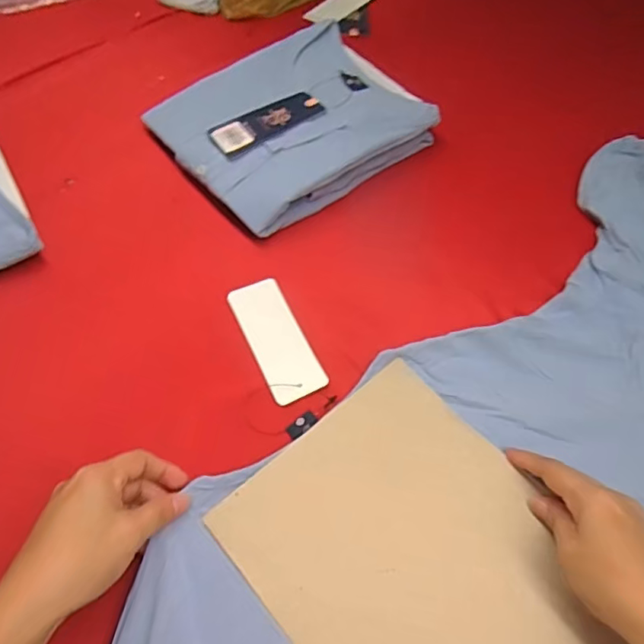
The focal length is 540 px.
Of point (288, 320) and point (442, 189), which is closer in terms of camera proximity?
point (288, 320)

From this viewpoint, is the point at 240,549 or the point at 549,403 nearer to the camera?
the point at 240,549

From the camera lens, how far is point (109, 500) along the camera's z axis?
0.343 m

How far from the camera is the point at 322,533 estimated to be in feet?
1.258

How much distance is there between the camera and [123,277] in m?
0.508

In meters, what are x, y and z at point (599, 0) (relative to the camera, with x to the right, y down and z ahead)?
(0.541, -0.627, 1.054)

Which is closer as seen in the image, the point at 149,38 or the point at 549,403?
the point at 549,403

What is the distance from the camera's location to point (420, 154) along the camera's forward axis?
0.604m

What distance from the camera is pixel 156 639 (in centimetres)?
34.3

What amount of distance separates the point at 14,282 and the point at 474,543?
44.9cm

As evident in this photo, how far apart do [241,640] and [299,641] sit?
0.123 ft

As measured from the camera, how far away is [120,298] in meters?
0.504

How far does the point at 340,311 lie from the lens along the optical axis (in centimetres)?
49.8

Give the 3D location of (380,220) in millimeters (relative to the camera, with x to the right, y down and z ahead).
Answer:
(61, -106, 563)

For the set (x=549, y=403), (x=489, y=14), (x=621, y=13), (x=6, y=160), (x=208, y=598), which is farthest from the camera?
(x=621, y=13)

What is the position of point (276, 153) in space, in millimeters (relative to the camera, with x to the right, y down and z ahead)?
(-45, -168, 539)

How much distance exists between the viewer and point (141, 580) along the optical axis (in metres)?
0.359

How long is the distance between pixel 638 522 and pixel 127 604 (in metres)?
0.326

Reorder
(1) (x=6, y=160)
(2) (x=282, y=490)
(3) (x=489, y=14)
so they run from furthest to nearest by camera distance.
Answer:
(3) (x=489, y=14)
(1) (x=6, y=160)
(2) (x=282, y=490)

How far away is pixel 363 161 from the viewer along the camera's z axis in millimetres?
547

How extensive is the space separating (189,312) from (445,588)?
1.006ft

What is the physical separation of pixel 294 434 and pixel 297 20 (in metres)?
0.598

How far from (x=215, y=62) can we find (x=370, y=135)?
27.3cm
